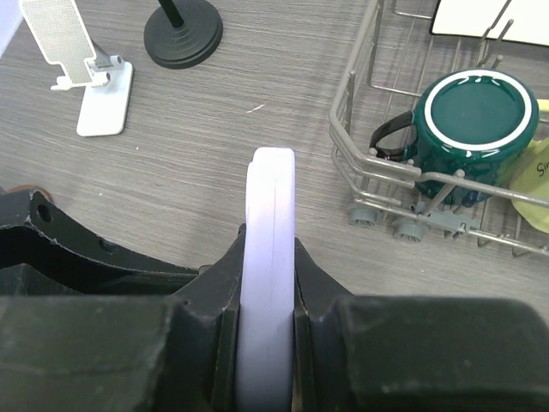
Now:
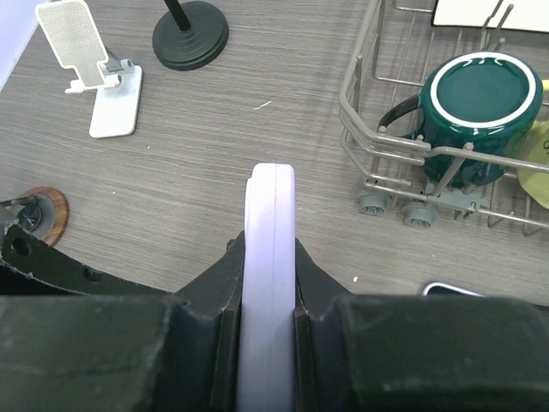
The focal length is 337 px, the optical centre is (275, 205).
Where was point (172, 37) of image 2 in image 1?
[165, 33]
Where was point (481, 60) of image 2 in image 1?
[478, 78]
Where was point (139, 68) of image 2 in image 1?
[129, 64]
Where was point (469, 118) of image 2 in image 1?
[462, 140]
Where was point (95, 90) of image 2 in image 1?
[83, 87]
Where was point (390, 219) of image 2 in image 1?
[380, 232]
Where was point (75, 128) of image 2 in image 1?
[62, 125]
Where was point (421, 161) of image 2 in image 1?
[411, 184]
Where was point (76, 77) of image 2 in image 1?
[63, 73]
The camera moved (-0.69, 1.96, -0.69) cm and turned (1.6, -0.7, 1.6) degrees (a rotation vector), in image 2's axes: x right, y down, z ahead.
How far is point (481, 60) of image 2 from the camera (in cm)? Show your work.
Same point in image 1: (478, 78)
Lens distortion: small
Corrected for the turn = (478, 78) rotated by (-1.6, 0.7, -1.6) degrees = (478, 82)
Parallax in y = 82 − 60 = 22 px
Pixels from centre = 82 − 205 = -123 px
Depth = (focal length × move down − pixels from centre × move ahead) ÷ parallax = (337 × 1.96 − (-123) × (-0.69)) ÷ 22 = (660.52 − 84.87) ÷ 22 = 575.65 ÷ 22 = 26.2 cm
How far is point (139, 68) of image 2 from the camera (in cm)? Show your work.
Same point in image 1: (129, 64)
Lens distortion: small
Corrected for the turn = (129, 64) rotated by (-1.6, 0.7, -1.6) degrees = (132, 80)
Parallax in y = 80 − 68 = 12 px
Pixels from centre = 80 − 205 = -125 px
Depth = (focal length × move down − pixels from centre × move ahead) ÷ parallax = (337 × 1.96 − (-125) × (-0.69)) ÷ 12 = (660.52 − 86.25) ÷ 12 = 574.27 ÷ 12 = 47.9 cm
